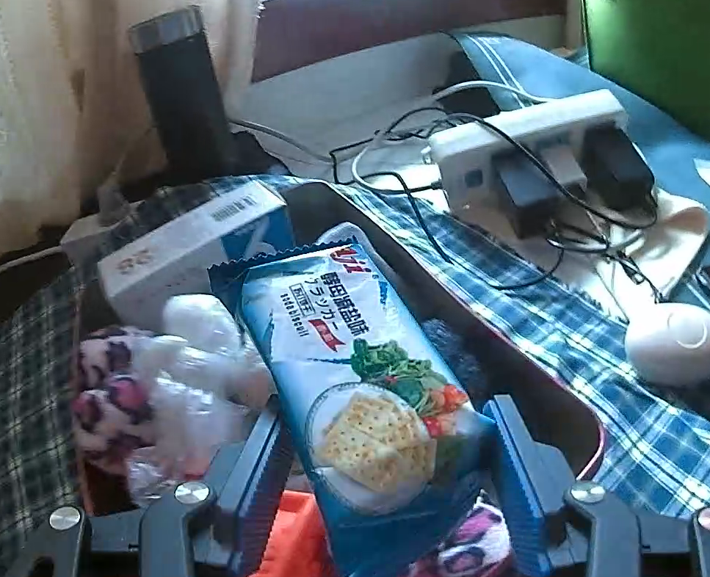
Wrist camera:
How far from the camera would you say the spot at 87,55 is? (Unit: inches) 13.4 inches.
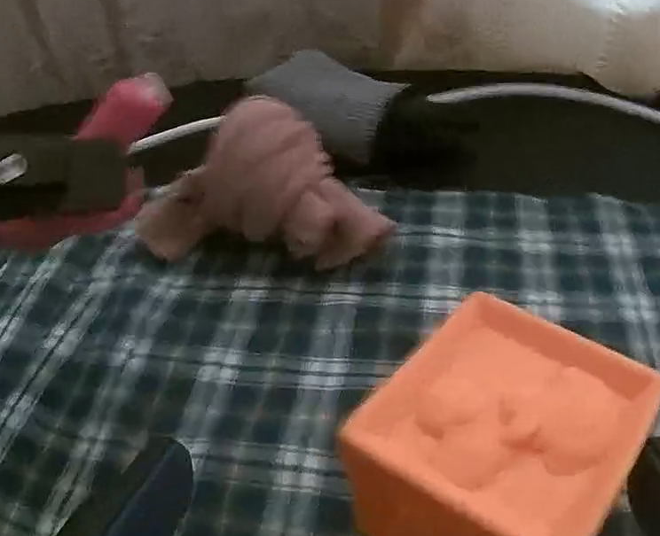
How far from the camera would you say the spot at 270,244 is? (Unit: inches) 9.6 inches.
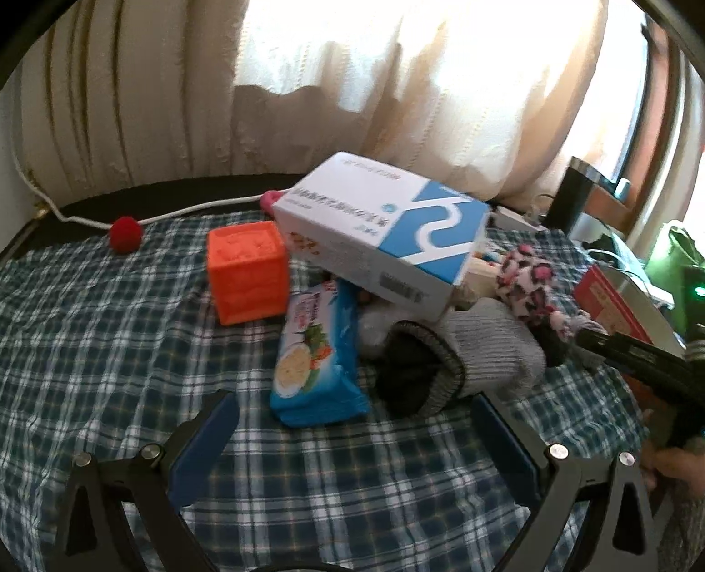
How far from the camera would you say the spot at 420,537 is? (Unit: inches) 3.7 inches.
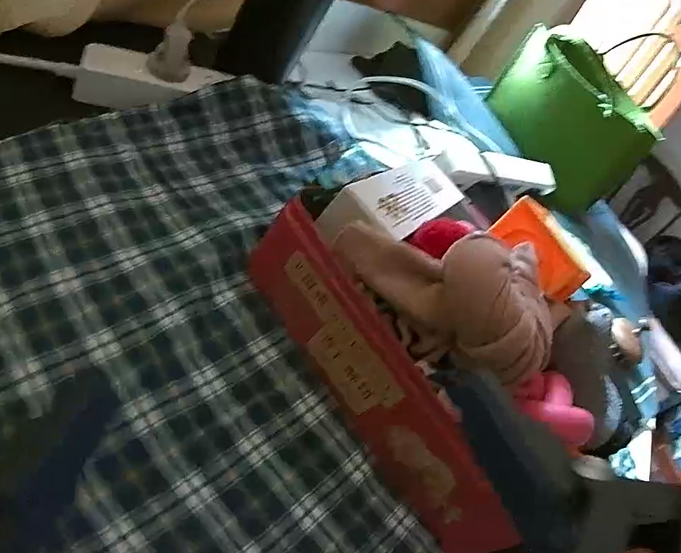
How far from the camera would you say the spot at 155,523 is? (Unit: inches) 6.1 inches.
